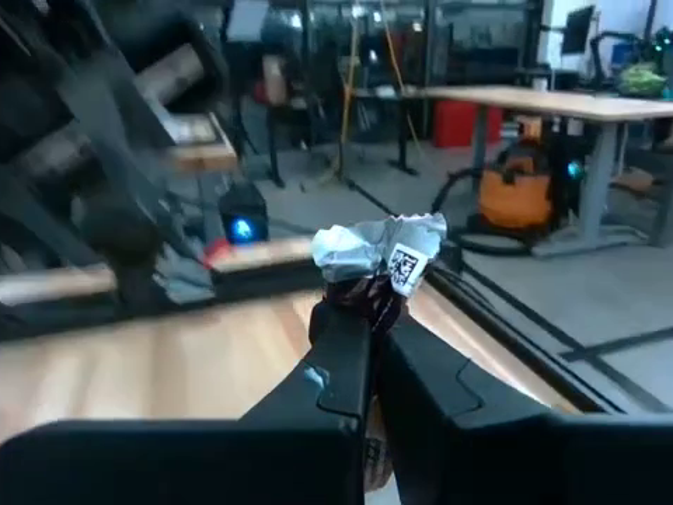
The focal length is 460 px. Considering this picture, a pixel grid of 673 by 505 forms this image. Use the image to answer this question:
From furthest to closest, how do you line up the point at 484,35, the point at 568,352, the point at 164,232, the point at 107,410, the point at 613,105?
the point at 484,35 → the point at 613,105 → the point at 568,352 → the point at 164,232 → the point at 107,410

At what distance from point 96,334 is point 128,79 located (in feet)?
1.302

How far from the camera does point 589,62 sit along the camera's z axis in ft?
11.262

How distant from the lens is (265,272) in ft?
2.052

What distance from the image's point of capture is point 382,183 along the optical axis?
4.150m

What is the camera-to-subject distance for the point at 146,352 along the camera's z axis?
485mm

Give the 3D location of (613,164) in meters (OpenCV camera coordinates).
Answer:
(1.570, -0.497, 2.563)

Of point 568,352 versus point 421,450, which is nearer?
point 421,450

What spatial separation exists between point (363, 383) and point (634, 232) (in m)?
3.387

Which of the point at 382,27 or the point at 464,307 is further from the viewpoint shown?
the point at 382,27

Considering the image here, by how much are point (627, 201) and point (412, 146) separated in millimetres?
2288

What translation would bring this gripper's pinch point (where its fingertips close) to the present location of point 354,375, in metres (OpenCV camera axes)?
(-0.008, 0.001, -0.040)

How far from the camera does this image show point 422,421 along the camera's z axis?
70 millimetres

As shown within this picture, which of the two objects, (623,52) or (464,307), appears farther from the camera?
(623,52)

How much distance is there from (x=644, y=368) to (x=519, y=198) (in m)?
1.334

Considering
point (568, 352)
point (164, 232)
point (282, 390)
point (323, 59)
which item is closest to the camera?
point (282, 390)

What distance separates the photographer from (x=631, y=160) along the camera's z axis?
281.2 centimetres

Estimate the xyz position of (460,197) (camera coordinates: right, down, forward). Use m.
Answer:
(0.984, -0.440, 3.618)

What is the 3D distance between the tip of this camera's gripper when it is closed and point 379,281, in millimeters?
16

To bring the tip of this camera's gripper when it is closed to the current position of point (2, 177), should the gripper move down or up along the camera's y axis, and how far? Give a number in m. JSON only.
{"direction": "up", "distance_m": 0.051}

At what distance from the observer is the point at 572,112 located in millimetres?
2235

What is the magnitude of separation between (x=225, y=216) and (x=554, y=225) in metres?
2.123

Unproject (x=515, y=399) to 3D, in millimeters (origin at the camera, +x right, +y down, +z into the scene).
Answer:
(25, 20, 64)

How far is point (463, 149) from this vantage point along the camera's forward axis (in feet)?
16.443

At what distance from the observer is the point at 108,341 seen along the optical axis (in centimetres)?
50.6

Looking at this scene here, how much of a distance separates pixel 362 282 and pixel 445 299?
50.2 centimetres

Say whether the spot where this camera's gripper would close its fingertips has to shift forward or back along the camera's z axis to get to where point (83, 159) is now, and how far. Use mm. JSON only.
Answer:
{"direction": "forward", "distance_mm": 121}
